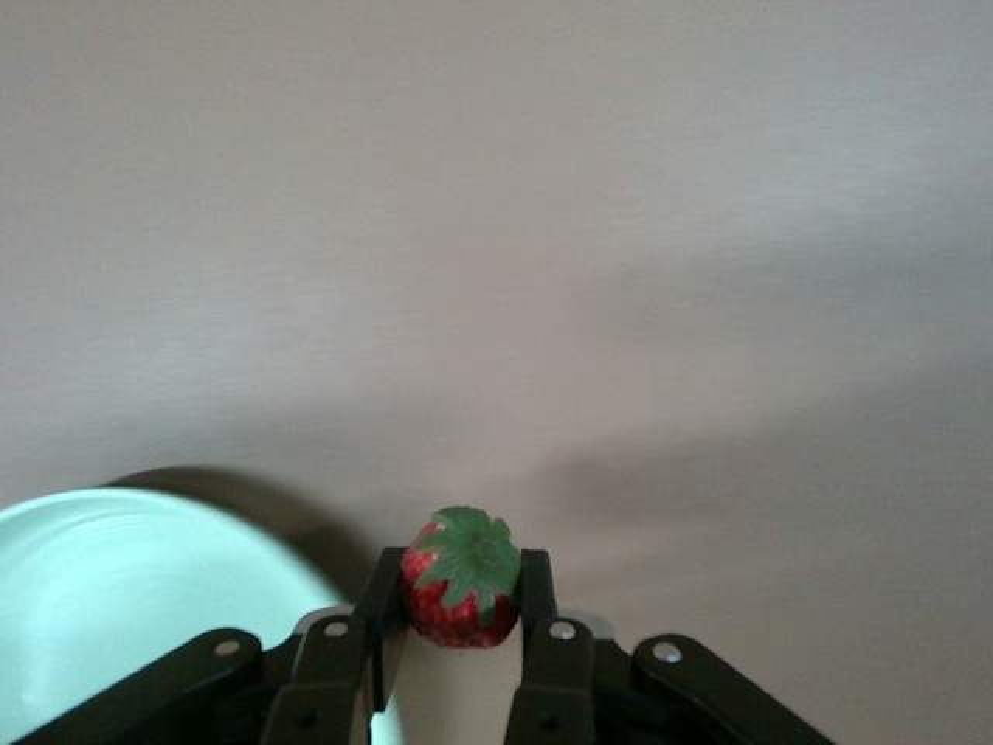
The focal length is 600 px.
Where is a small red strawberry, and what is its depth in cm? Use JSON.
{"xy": [461, 582], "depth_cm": 13.3}
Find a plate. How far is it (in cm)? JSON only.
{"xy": [118, 582], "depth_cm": 23.3}
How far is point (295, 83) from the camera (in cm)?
21.4
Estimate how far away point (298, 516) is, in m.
0.23
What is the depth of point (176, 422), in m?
0.23
